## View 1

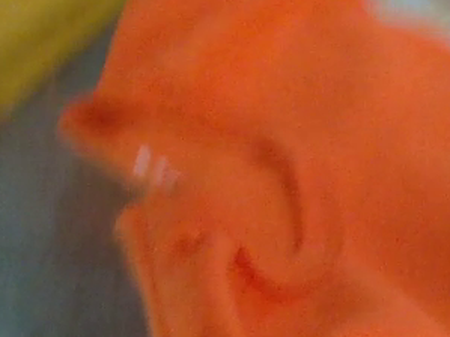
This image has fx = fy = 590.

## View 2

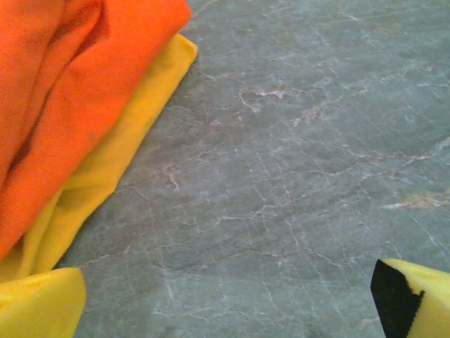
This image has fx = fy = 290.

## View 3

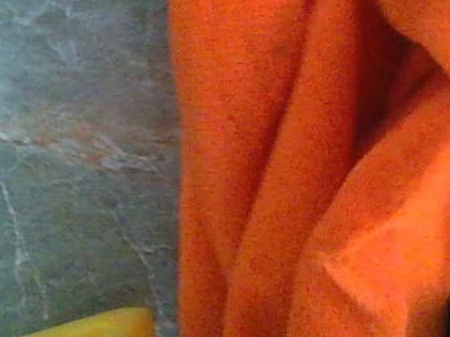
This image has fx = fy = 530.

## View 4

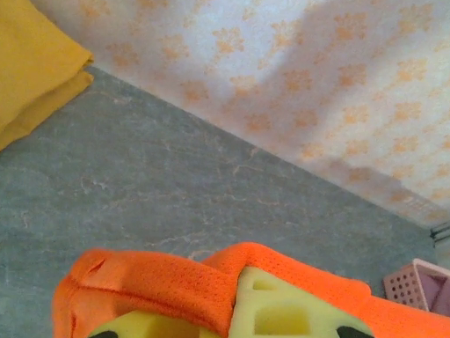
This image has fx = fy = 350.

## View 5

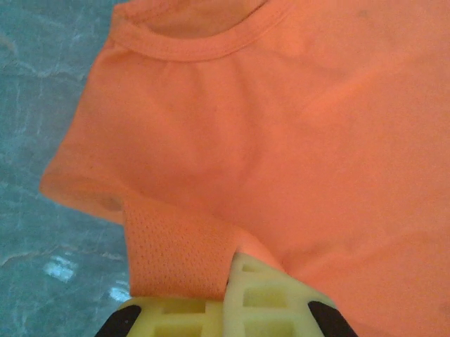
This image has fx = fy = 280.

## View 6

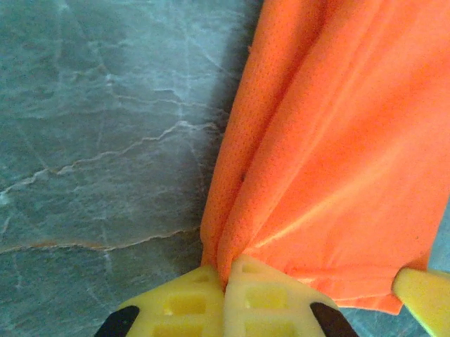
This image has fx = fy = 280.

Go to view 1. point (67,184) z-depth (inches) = 16.3
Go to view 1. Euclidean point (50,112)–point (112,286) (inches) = 5.2
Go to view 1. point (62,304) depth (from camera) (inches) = 14.8
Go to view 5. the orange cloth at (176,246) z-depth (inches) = 2.9
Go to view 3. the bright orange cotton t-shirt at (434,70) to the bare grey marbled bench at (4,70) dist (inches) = 2.8
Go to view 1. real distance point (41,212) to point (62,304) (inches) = 2.5
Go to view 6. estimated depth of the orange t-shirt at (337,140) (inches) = 4.1
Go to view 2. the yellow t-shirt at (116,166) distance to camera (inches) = 7.5
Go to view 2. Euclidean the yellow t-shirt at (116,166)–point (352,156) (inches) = 6.2
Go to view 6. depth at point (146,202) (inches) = 3.3
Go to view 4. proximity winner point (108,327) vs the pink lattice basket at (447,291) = point (108,327)
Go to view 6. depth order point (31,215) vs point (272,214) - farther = point (272,214)
